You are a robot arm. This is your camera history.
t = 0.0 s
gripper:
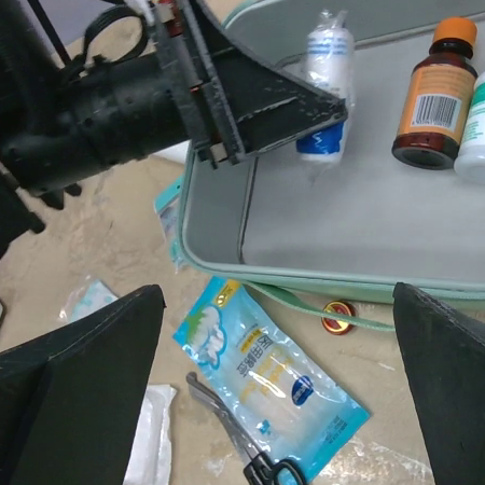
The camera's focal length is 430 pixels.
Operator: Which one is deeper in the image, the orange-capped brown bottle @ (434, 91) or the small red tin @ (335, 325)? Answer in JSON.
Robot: {"value": "small red tin"}
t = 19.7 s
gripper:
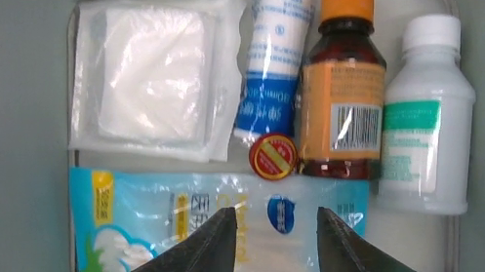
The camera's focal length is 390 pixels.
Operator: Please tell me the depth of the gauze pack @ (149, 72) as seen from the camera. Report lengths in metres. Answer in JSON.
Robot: {"value_m": 0.222}
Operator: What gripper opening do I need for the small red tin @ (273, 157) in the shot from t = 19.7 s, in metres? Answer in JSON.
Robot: {"value_m": 0.025}
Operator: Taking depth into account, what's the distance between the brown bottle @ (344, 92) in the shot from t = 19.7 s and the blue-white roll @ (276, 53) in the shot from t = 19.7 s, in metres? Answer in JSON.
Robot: {"value_m": 0.044}
